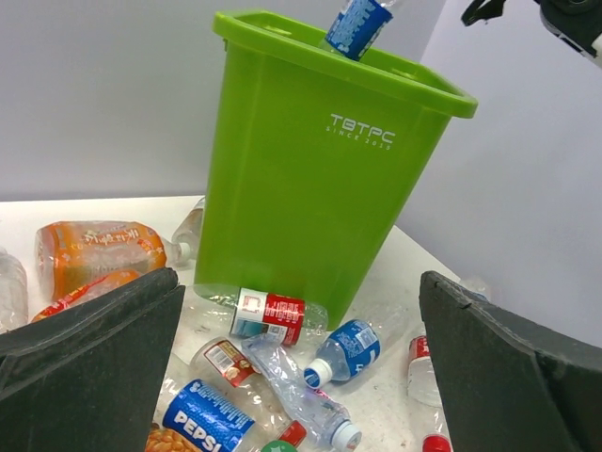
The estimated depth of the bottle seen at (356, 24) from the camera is 515 millimetres.
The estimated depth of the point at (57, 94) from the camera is 622 millimetres.
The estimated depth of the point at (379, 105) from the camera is 431 millimetres.
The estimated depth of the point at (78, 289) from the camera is 498 millimetres.
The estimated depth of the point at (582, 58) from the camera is 718 millimetres.
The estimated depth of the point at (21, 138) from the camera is 629 millimetres.
